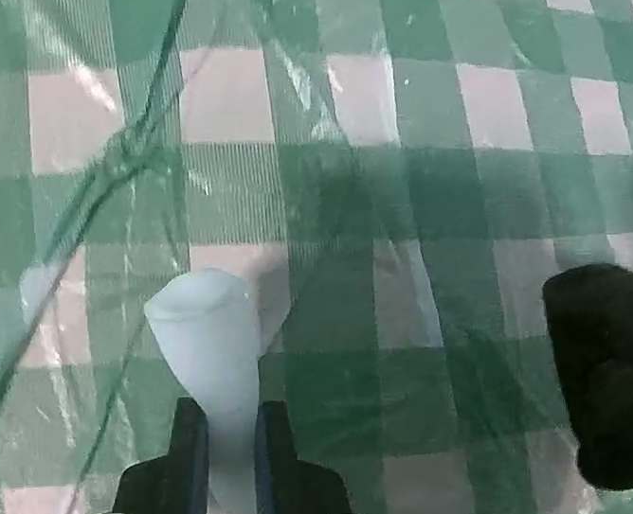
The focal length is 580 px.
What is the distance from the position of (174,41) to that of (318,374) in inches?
4.57

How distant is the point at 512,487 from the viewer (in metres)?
0.175

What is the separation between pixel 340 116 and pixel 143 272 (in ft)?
0.271

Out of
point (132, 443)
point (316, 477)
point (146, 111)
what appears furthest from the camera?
point (146, 111)

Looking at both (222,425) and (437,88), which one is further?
(437,88)

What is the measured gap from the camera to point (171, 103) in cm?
17.4

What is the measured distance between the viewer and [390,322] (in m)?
0.180

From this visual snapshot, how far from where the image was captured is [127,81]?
0.170 metres

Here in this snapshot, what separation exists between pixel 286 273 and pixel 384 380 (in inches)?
1.75

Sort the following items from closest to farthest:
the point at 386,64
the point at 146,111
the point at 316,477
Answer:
1. the point at 316,477
2. the point at 146,111
3. the point at 386,64

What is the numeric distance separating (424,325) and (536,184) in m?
0.074

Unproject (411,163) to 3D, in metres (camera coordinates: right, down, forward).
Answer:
(0.033, -0.032, 0.195)

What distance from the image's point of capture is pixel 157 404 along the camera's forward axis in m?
0.151

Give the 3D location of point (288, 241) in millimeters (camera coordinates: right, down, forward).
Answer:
(-8, -5, 177)

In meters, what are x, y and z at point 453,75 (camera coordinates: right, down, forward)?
(0.053, -0.068, 0.207)

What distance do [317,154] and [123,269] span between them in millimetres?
71

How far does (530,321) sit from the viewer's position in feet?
0.637

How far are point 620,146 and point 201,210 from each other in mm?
179

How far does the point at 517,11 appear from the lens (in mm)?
222

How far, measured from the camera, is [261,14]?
0.620 feet

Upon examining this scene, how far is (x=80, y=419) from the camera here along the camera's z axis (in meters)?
0.144

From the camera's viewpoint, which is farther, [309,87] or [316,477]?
[309,87]

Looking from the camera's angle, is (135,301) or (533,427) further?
(533,427)
